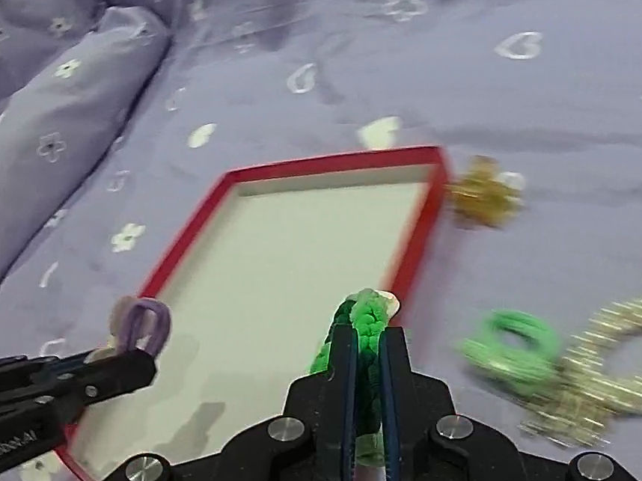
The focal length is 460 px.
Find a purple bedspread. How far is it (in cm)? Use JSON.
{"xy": [501, 6], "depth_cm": 38.9}
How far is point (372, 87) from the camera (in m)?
0.43
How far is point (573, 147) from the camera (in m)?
0.28
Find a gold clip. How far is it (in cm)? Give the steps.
Position in the image: (482, 197)
Edges: (458, 177), (513, 215)
Apparent size = √((513 − 458)² + (215 − 177)²) = 67 px
Physical size ≈ 4.2 cm
Distance from the camera = focal length × physical size / apparent size = 460 × 4.2 / 67 = 28.8 cm
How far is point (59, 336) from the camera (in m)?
0.38
